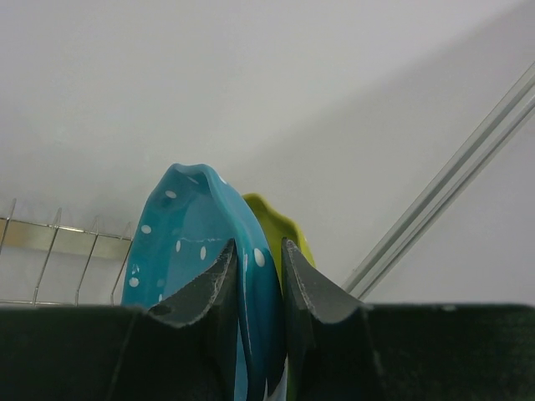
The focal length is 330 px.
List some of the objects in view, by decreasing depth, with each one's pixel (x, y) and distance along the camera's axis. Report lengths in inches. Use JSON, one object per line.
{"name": "metal wire dish rack", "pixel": [53, 263], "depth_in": 11.7}
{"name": "yellow plate", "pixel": [276, 226], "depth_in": 8.1}

